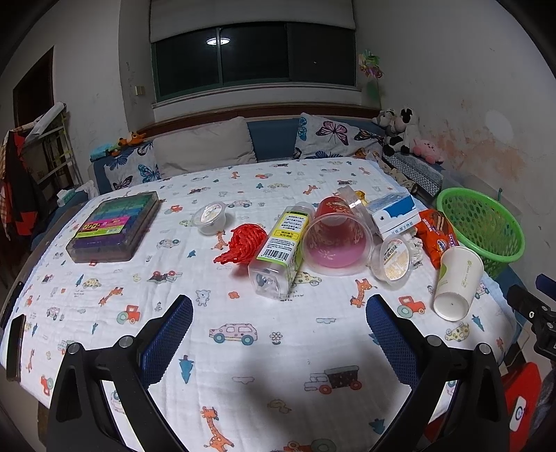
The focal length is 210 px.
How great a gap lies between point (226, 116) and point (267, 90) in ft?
1.93

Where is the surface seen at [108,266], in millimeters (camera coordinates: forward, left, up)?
(310, 320, -57)

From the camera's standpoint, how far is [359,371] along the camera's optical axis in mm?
173

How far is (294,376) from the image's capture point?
0.18 meters

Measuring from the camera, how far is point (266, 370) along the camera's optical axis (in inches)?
7.25

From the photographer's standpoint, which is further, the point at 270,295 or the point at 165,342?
the point at 270,295

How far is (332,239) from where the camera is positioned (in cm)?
29.0

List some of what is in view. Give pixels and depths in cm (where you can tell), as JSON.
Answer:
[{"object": "dark phone", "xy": [16, 344]}, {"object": "clear labelled bottle", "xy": [281, 250]}, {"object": "cartoon-print cloth", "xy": [243, 348], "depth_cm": 20.4}, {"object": "small clear cup", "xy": [210, 217]}]

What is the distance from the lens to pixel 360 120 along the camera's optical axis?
4.221 ft

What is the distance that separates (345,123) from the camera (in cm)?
119.2

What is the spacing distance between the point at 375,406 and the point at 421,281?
19.0 centimetres

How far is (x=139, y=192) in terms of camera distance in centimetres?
55.2

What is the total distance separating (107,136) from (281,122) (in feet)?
4.36

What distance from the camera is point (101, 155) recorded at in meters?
1.10

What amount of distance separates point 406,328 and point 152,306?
287 mm

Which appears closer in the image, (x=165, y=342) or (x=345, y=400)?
(x=165, y=342)

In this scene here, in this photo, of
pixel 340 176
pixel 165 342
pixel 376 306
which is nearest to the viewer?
pixel 165 342

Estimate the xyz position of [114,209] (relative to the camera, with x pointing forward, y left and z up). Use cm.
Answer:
(38.9, 37.8, 6.4)
